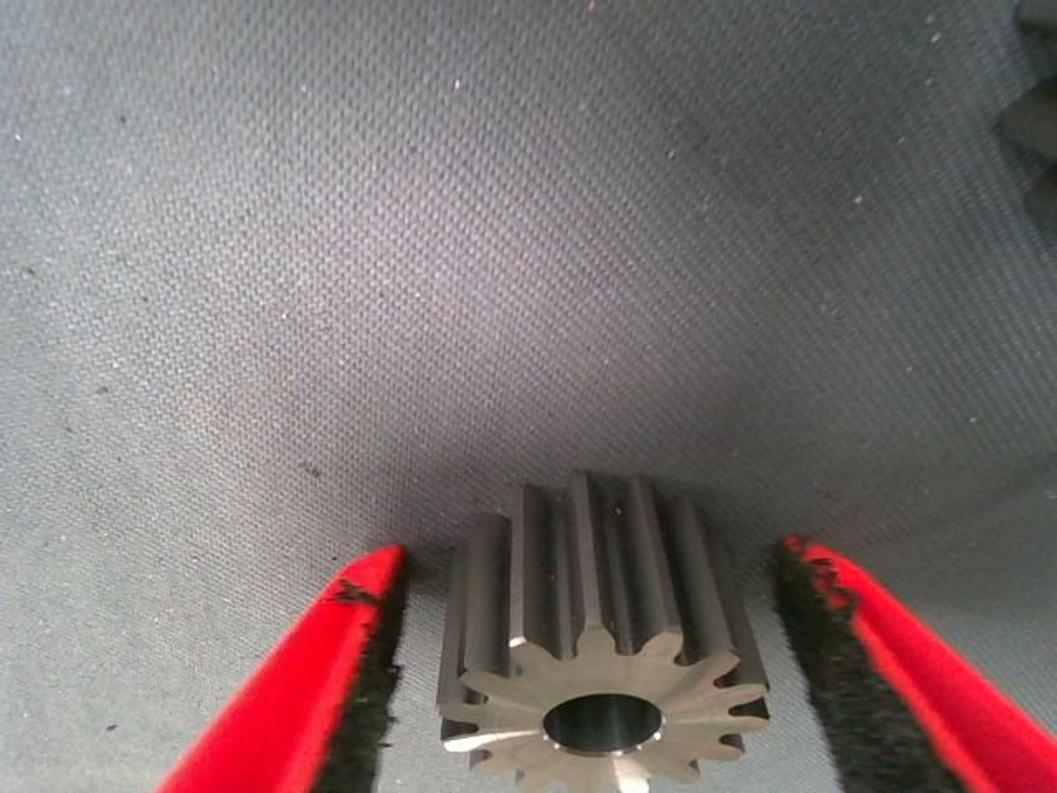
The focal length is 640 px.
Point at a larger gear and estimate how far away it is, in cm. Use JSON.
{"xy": [595, 651], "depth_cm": 7.0}
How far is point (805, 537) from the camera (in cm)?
9.2
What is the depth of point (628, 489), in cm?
8.5
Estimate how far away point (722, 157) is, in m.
0.065
